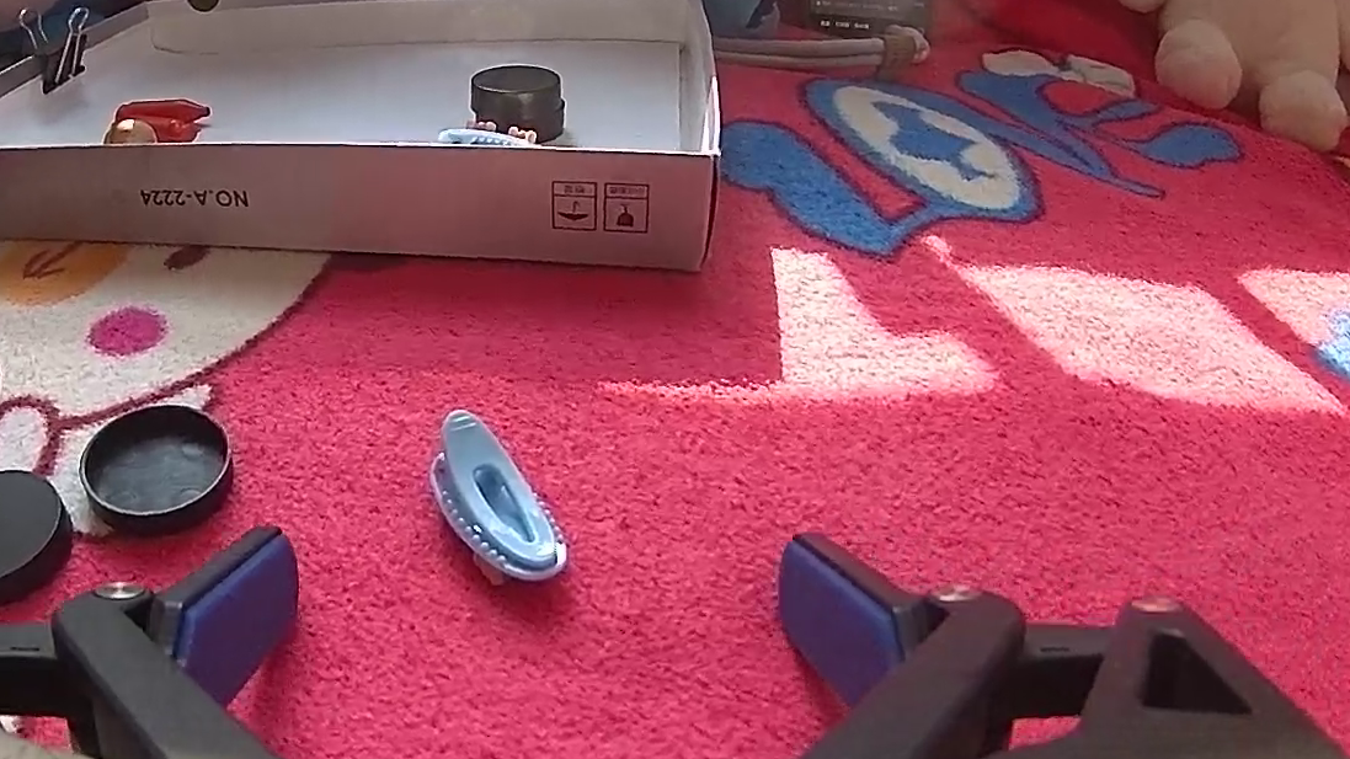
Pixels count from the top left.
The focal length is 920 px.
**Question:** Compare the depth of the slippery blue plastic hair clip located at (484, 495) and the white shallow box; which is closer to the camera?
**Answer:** The slippery blue plastic hair clip

